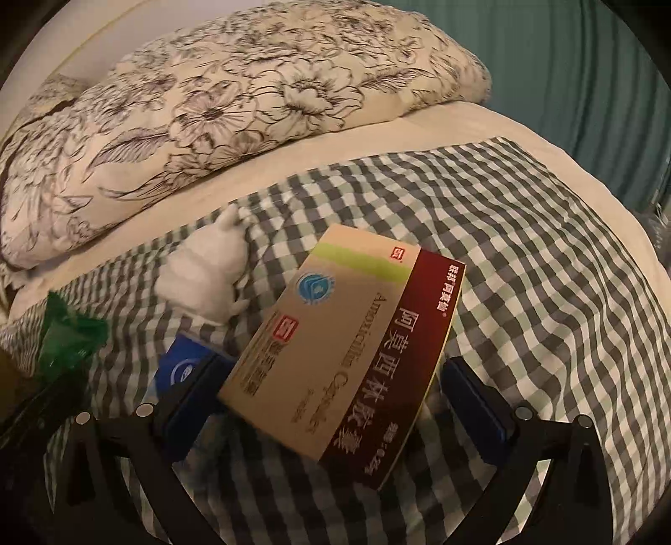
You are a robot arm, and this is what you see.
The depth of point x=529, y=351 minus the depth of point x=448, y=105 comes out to -24.2 cm.
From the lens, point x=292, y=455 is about 9.9 cm away.
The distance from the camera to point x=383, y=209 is 16.9 cm.
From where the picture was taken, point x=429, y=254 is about 11.7 cm away.
